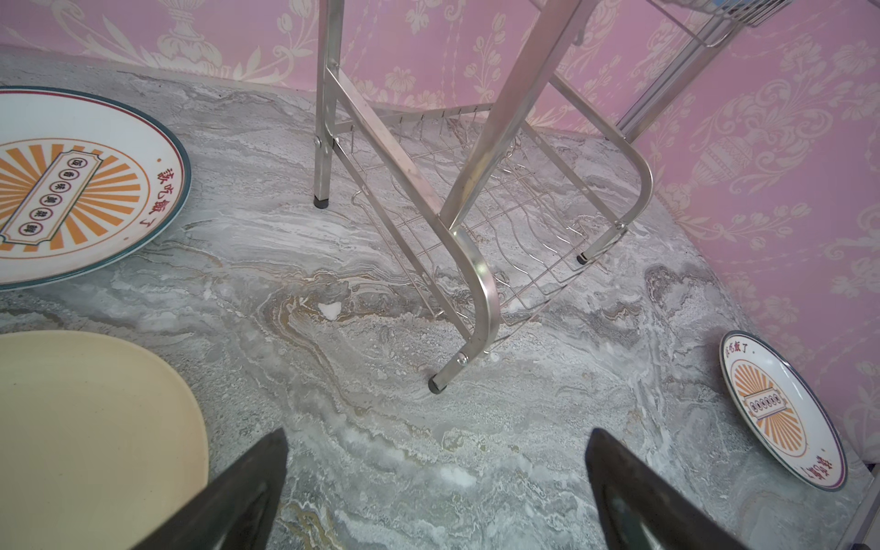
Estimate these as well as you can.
If the sunburst plate at (71, 190) had to be moved to sit on the centre marker, should it go left or right? right
If the image centre were the origin and the x-axis pointed right, would the cream plate at (86, 429)'s x value be negative or positive? negative
